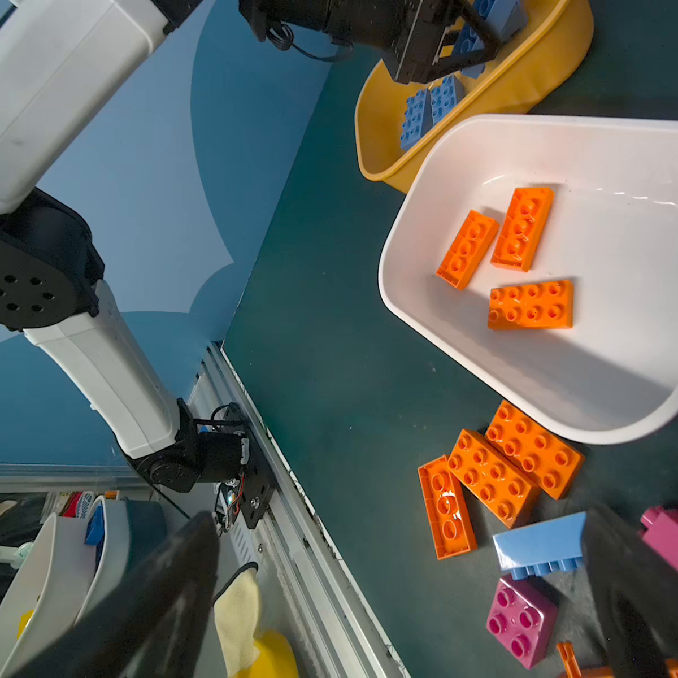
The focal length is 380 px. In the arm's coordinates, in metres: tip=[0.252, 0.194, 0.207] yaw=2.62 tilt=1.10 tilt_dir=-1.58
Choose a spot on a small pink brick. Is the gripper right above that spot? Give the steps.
Small pink brick: at (673, 535)
Spot straight below the gripper: (620, 509)
Gap right in the image ~ 0.028 m
Gap up in the image ~ -0.009 m
Image right, in the arm's axes = (cos(yaw), sin(yaw)) = (cos(2.62), sin(2.62)) = (-0.867, 0.498)
Image up, in the arm's axes = (-sin(yaw), cos(yaw)) = (-0.498, -0.867)
Move = gap right * image right + gap up * image up = 0.028 * (-0.867, 0.498) + (-0.009) * (-0.498, -0.867) = (-0.020, 0.022) m
Target = tip + move = (0.252, 0.194) + (-0.020, 0.022) = (0.232, 0.216) m
Length of the move = sqrt((-0.020)**2 + 0.022**2) = 0.030 m
Lined up (within 0.02 m)? 0.030 >= 0.02, so no
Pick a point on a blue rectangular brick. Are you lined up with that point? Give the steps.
Blue rectangular brick: at (537, 549)
Spot straight below the gripper: (620, 509)
Gap right in the image ~ -0.043 m
Gap up in the image ~ -0.020 m
Image right, in the arm's axes = (cos(yaw), sin(yaw)) = (cos(2.62), sin(2.62)) = (-0.867, 0.498)
Image up, in the arm's axes = (-sin(yaw), cos(yaw)) = (-0.498, -0.867)
Move = gap right * image right + gap up * image up = -0.043 * (-0.867, 0.498) + (-0.020) * (-0.498, -0.867) = (0.047, -0.004) m
Target = tip + move = (0.252, 0.194) + (0.047, -0.004) = (0.299, 0.190) m
Length of the move = sqrt(0.047**2 + (-0.004)**2) = 0.047 m
Lined up (within 0.02 m)? 0.047 >= 0.02, so no
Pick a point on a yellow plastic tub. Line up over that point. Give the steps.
Yellow plastic tub: at (541, 57)
Spot straight below the gripper: (620, 509)
Gap right in the image ~ 0.025 m, ignoring height (the point only appears left of the landing spot because of the viewpoint)
Gap up in the image ~ 0.303 m
Image right, in the arm's axes = (cos(yaw), sin(yaw)) = (cos(2.62), sin(2.62)) = (-0.867, 0.498)
Image up, in the arm's axes = (-sin(yaw), cos(yaw)) = (-0.498, -0.867)
Move = gap right * image right + gap up * image up = 0.025 * (-0.867, 0.498) + 0.303 * (-0.498, -0.867) = (-0.173, -0.250) m
Target = tip + move = (0.252, 0.194) + (-0.173, -0.250) = (0.079, -0.056) m
Length of the move = sqrt((-0.173)**2 + (-0.250)**2) = 0.304 m
Lined up to begin with (within 0.02 m)? 0.304 >= 0.02, so no
